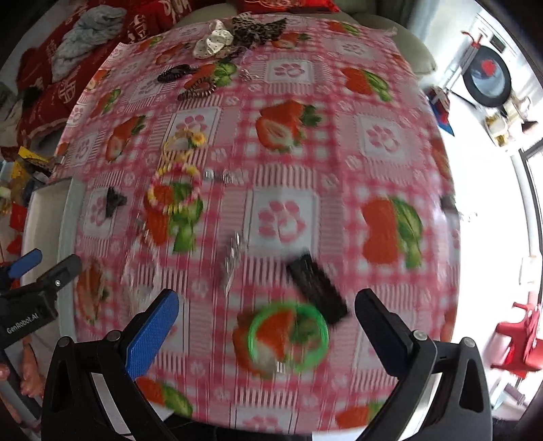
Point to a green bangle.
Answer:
(288, 336)

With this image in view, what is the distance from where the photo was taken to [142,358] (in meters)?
0.067

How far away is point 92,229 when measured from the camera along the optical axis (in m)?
0.224

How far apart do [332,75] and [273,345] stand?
1.224 feet

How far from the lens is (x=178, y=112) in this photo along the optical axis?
0.248m

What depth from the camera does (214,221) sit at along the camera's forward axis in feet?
0.699

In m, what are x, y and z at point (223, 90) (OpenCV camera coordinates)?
(-0.062, -0.206, 0.250)

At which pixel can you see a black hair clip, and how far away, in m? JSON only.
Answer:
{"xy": [317, 288], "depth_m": 0.188}

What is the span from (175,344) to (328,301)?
0.171 meters

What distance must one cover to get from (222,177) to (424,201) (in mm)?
246

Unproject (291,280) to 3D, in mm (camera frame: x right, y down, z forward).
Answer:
(25, 47, 196)

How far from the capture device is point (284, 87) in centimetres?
24.3

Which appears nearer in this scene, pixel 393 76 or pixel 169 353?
pixel 169 353

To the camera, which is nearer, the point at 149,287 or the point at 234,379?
the point at 234,379

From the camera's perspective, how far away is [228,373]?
0.182 m

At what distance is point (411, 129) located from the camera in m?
0.222

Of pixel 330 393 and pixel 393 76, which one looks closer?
pixel 330 393

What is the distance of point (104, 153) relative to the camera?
249 millimetres

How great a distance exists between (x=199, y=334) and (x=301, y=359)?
0.357 feet
